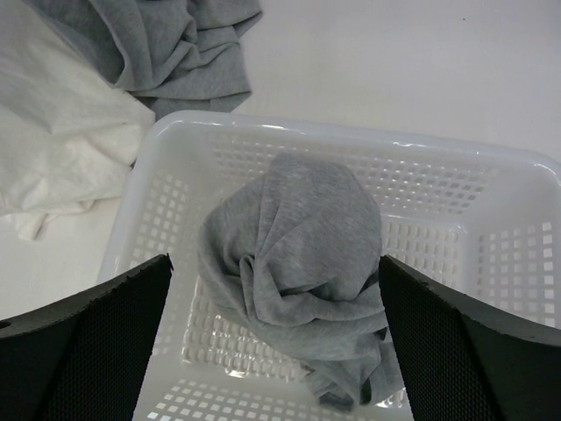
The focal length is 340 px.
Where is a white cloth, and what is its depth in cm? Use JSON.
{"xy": [73, 131], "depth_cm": 34.6}
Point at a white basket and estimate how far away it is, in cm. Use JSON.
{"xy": [470, 212], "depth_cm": 33.1}
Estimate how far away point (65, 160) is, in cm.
35.6
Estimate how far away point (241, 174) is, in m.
0.352
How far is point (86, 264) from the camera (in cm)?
37.8
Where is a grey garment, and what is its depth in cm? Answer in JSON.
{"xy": [291, 246], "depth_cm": 23.5}
